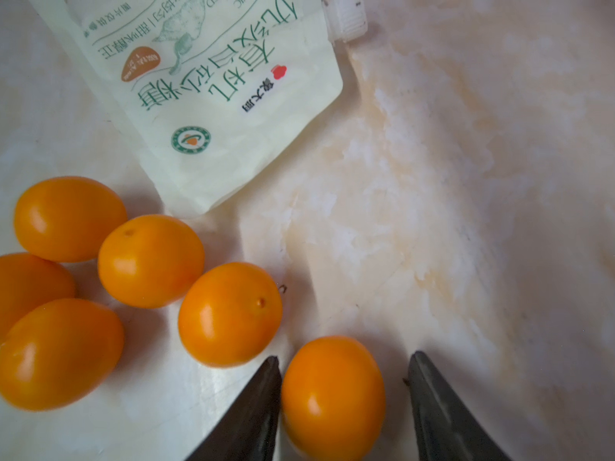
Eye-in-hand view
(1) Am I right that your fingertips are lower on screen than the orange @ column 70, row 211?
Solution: yes
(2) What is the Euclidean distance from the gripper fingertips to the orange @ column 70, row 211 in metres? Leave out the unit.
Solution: 0.118
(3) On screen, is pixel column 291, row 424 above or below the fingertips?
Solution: below
